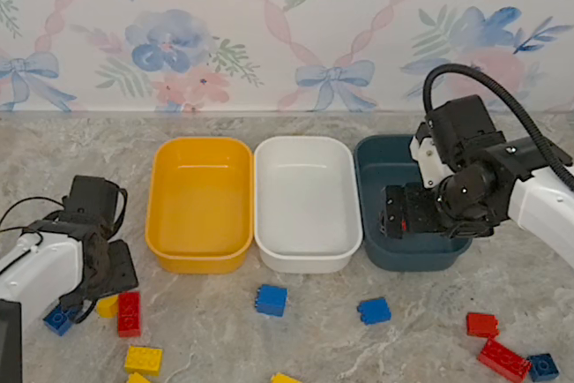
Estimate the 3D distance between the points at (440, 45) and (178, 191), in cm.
52.4
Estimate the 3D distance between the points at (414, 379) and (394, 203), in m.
0.268
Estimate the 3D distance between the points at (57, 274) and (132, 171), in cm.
52.6
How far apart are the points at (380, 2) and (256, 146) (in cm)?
31.4
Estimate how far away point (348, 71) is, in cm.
119.5
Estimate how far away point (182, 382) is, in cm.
91.3
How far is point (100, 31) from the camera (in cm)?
112.8
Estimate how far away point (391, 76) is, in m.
1.208
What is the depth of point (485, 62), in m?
1.185
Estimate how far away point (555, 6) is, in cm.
108.9
